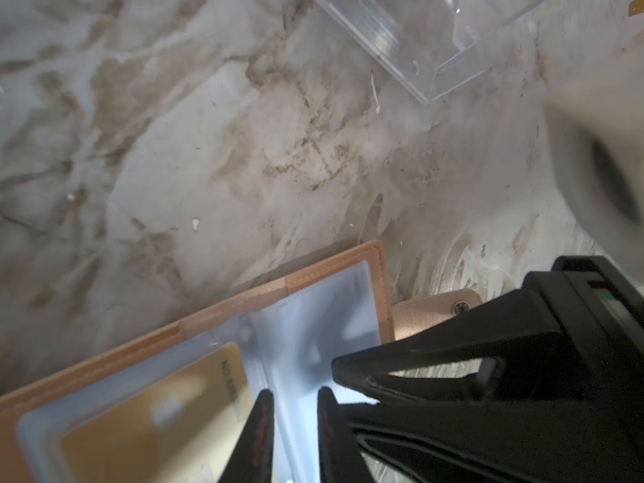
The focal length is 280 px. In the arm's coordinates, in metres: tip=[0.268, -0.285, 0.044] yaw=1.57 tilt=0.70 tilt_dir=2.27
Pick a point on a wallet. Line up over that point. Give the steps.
Wallet: pixel (142, 415)
Where the gripper would land: (267, 376)
Error right in the picture ~ -0.045 m
Error up in the picture ~ 0.001 m
Picture right, in the arm's axes = (cos(yaw), sin(yaw)) = (cos(1.57), sin(1.57)) = (0.001, 1.000)
Picture up, in the arm's axes = (-sin(yaw), cos(yaw)) = (-1.000, 0.001)
Move = error right * picture right + error up * picture up = -0.045 * (0.001, 1.000) + 0.001 * (-1.000, 0.001) = (-0.001, -0.045) m
Goal = tip + move = (0.268, -0.285) + (-0.001, -0.045) = (0.267, -0.330) m
Length of the move = sqrt((-0.001)**2 + (-0.045)**2) = 0.045 m
Lined up before the move (within 0.02 m)? 0.045 >= 0.02, so no
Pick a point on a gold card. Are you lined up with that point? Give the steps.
Gold card: pixel (167, 432)
Where the gripper would land: (267, 376)
Error right in the picture ~ -0.038 m
Error up in the picture ~ -0.007 m
Picture right, in the arm's axes = (cos(yaw), sin(yaw)) = (cos(1.57), sin(1.57)) = (0.001, 1.000)
Picture up, in the arm's axes = (-sin(yaw), cos(yaw)) = (-1.000, 0.001)
Move = error right * picture right + error up * picture up = -0.038 * (0.001, 1.000) + (-0.007) * (-1.000, 0.001) = (0.007, -0.038) m
Goal = tip + move = (0.268, -0.285) + (0.007, -0.038) = (0.275, -0.323) m
Length of the move = sqrt(0.007**2 + (-0.038)**2) = 0.039 m
Lined up (within 0.02 m)? 0.039 >= 0.02, so no
